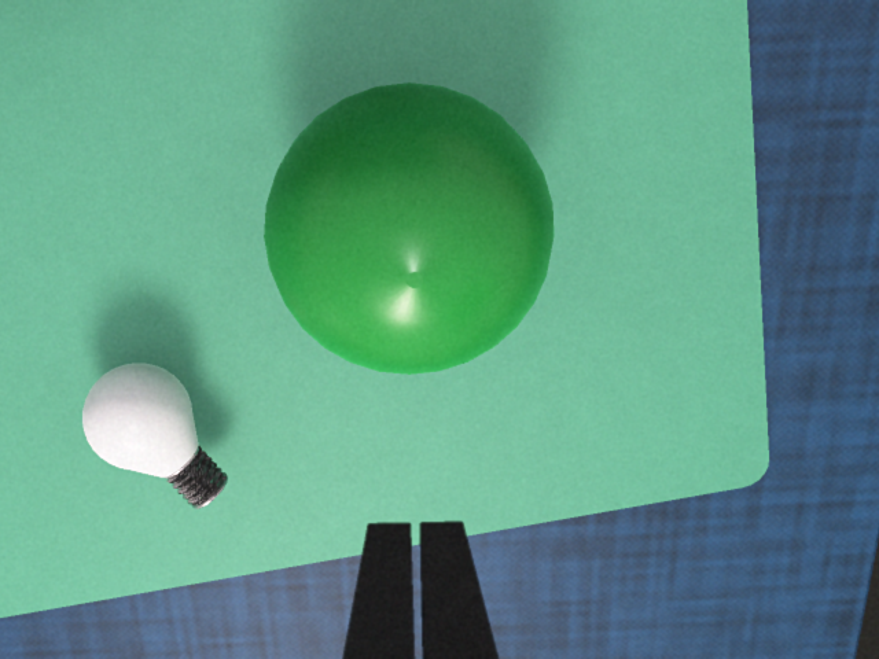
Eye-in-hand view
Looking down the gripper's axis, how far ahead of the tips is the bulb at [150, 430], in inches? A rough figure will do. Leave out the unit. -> 5
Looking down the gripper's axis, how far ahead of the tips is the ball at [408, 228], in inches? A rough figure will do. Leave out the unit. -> 3
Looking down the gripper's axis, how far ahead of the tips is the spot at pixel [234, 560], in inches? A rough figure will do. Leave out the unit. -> 6
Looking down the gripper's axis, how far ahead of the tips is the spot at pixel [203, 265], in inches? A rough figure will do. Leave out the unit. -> 6
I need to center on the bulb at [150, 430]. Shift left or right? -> left
